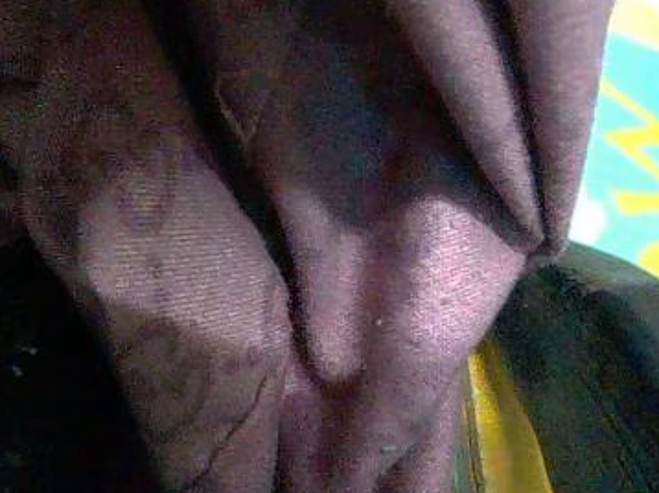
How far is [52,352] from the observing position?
7.0cm

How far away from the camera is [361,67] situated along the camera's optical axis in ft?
0.22

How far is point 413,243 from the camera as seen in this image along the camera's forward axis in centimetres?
7.1

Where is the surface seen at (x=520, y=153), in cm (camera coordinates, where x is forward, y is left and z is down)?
(6.6, -1.7, -0.8)

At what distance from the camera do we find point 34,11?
0.237 feet

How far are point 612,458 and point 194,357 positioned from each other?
1.62 inches

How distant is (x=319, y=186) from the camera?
7.1cm

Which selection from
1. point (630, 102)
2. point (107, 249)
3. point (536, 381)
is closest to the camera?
point (107, 249)

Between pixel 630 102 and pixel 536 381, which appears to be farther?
pixel 630 102

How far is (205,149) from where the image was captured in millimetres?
69

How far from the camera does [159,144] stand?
0.07 m

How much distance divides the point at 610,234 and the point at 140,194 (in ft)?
0.25

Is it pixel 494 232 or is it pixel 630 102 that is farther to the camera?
pixel 630 102

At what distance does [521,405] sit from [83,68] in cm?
6.5

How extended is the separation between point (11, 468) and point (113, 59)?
3.8 centimetres

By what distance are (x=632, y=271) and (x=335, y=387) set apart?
0.113 ft

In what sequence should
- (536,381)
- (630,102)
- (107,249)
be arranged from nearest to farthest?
(107,249) → (536,381) → (630,102)

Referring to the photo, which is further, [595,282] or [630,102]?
[630,102]

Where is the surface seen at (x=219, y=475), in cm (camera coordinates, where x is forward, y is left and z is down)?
(6.9, 1.0, 2.1)

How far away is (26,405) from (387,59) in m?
0.04

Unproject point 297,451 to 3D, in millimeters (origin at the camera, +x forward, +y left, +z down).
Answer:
(74, 3, 20)

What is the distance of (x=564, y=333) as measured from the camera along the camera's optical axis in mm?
83

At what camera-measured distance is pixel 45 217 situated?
6.6 cm
